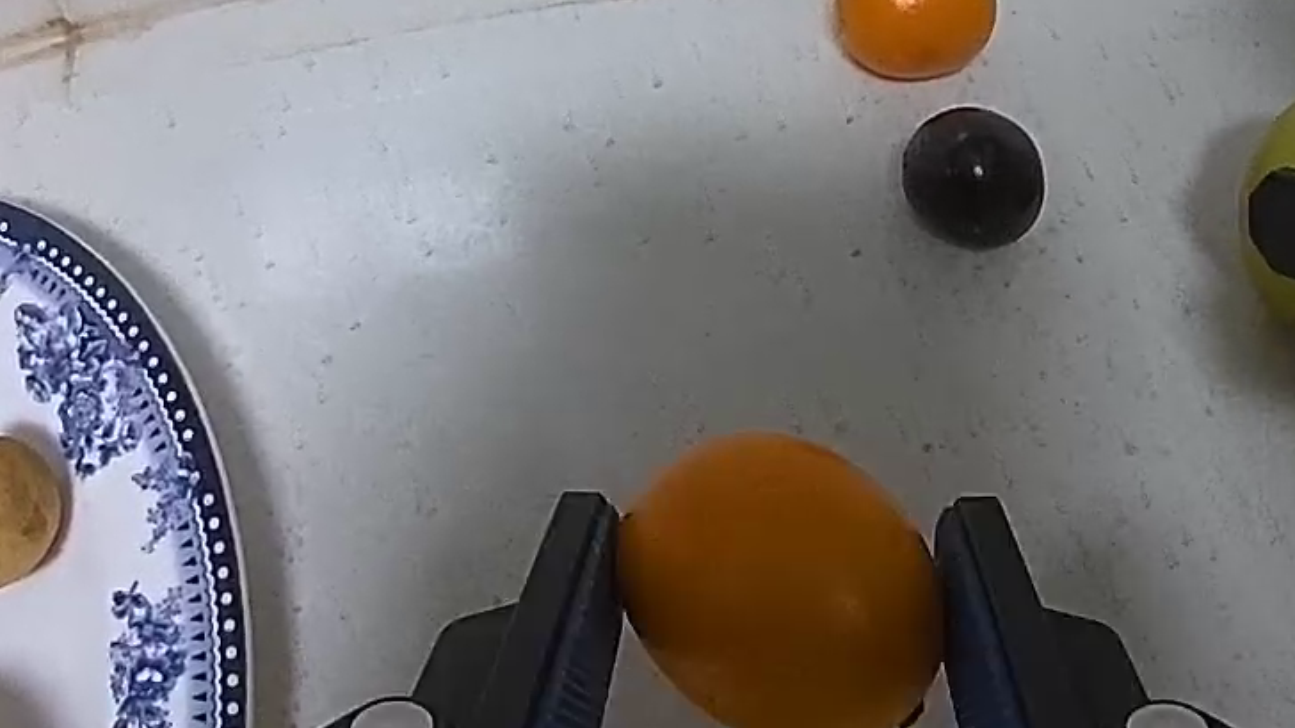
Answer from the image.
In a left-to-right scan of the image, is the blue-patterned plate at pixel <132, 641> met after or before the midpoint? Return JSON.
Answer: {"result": "before"}
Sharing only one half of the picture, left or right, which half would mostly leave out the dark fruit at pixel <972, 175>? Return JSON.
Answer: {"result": "left"}
